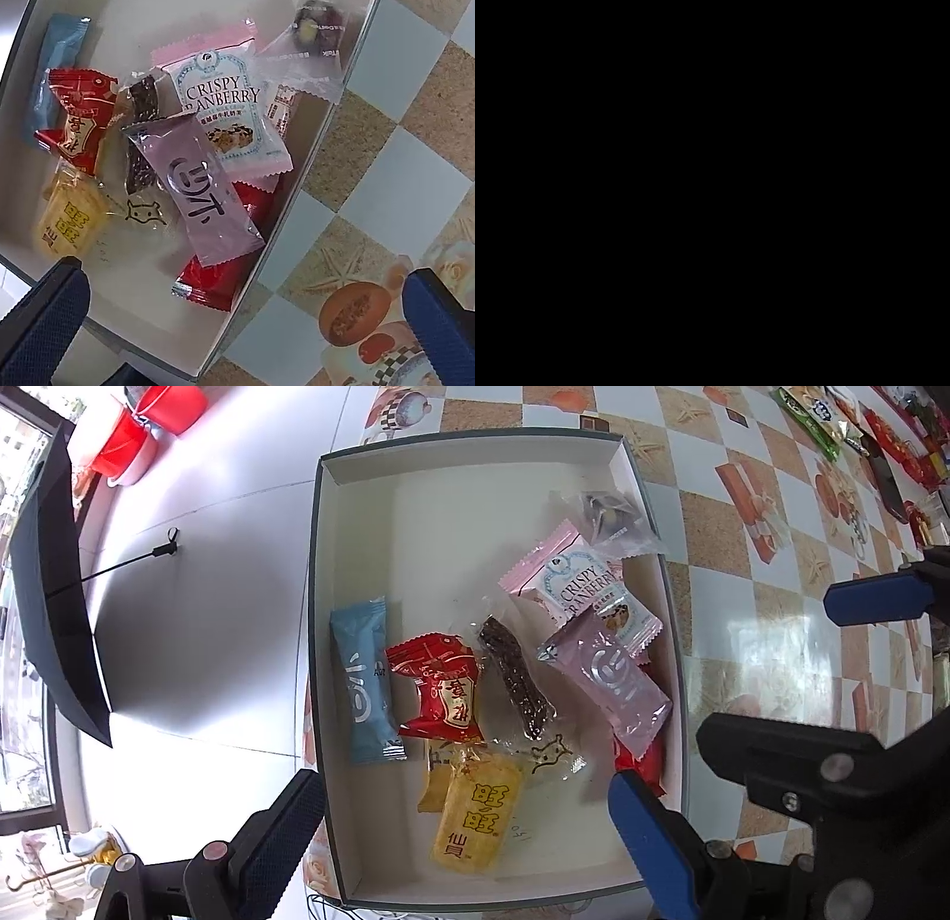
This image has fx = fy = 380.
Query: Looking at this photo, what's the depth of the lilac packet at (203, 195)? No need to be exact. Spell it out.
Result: Nineteen centimetres.
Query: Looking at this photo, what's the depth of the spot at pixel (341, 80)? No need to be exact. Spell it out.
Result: Seventeen centimetres.
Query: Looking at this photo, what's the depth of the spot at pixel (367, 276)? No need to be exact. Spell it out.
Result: Twenty-three centimetres.
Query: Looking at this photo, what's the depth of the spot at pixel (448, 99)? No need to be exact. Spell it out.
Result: Twenty centimetres.
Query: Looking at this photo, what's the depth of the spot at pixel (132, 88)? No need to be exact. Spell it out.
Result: Twenty-one centimetres.
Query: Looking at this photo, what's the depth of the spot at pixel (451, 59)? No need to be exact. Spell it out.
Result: Nineteen centimetres.
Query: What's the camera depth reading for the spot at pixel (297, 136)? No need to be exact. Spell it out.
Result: Twenty-one centimetres.
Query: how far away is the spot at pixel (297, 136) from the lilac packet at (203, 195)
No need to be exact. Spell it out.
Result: Six centimetres.
